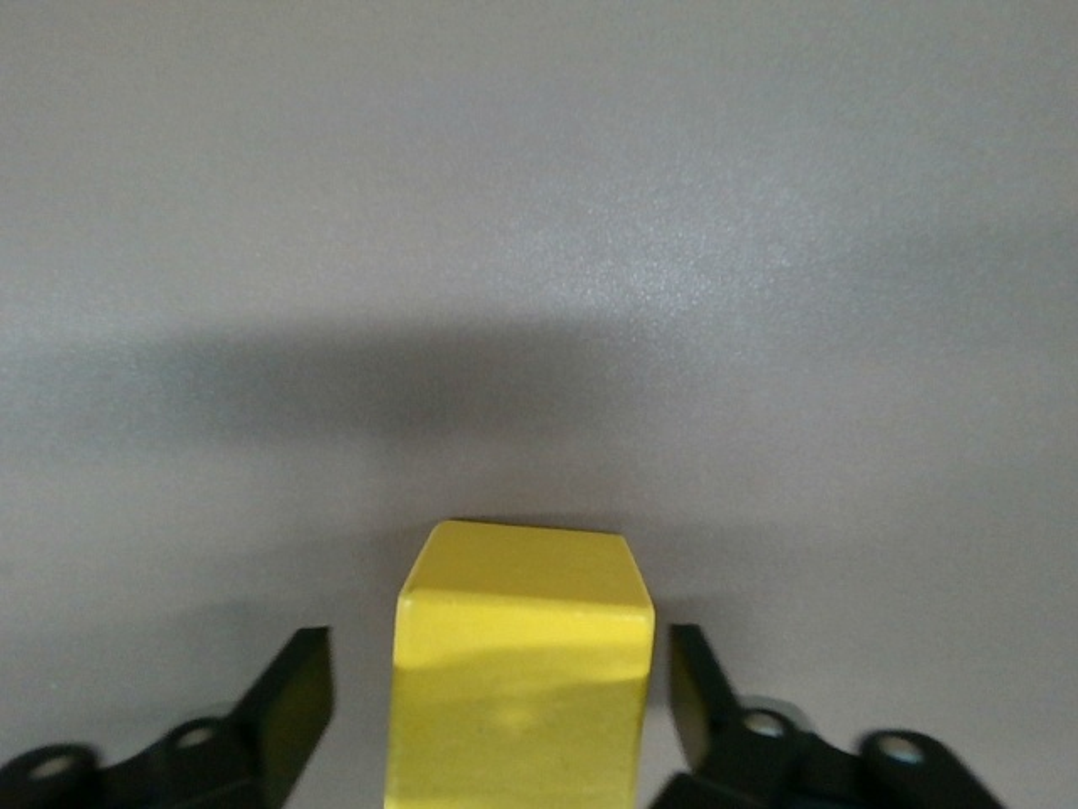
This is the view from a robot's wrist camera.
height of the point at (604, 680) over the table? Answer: roughly 46 millimeters
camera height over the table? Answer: roughly 164 millimeters
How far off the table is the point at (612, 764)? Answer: roughly 46 millimeters
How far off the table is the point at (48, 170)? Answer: roughly 0 millimeters
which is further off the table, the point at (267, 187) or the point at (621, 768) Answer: the point at (621, 768)
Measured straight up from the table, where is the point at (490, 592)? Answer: roughly 40 millimeters
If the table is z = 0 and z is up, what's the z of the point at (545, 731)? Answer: roughly 46 millimeters
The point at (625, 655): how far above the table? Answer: roughly 46 millimeters
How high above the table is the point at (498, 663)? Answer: roughly 45 millimeters
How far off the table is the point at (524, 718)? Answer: roughly 46 millimeters
